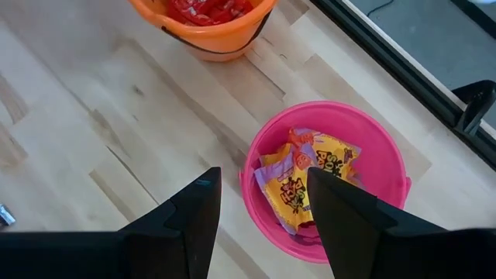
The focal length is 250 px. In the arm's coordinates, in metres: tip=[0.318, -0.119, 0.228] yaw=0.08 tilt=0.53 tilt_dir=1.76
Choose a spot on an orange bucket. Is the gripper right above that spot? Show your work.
Orange bucket: pixel (218, 43)
Where the gripper would land: (266, 180)
Offset right in the image: about -0.046 m
Offset up in the image: about 0.131 m
Image right, in the arm's axes = (cos(yaw), sin(yaw)) = (cos(0.08), sin(0.08)) = (0.997, 0.080)
Image up, in the arm's axes = (-sin(yaw), cos(yaw)) = (-0.080, 0.997)
Move = offset right * image right + offset up * image up = -0.046 * (0.997, 0.080) + 0.131 * (-0.080, 0.997) = (-0.056, 0.127) m
Goal = tip + move = (0.318, -0.119) + (-0.056, 0.127) = (0.262, 0.008) m
Length of the move = sqrt((-0.056)^2 + 0.127^2) = 0.139 m
Lined up (within 0.02 m)? 0.139 >= 0.02, so no
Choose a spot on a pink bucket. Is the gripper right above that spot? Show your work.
Pink bucket: pixel (328, 116)
Where the gripper would land: (266, 180)
Offset right in the image: about 0.062 m
Offset up in the image: about 0.063 m
Image right, in the arm's axes = (cos(yaw), sin(yaw)) = (cos(0.08), sin(0.08)) = (0.997, 0.080)
Image up, in the arm's axes = (-sin(yaw), cos(yaw)) = (-0.080, 0.997)
Move = offset right * image right + offset up * image up = 0.062 * (0.997, 0.080) + 0.063 * (-0.080, 0.997) = (0.057, 0.068) m
Goal = tip + move = (0.318, -0.119) + (0.057, 0.068) = (0.375, -0.051) m
Length of the move = sqrt(0.057^2 + 0.068^2) = 0.089 m
Lined up (within 0.02 m)? 0.089 >= 0.02, so no
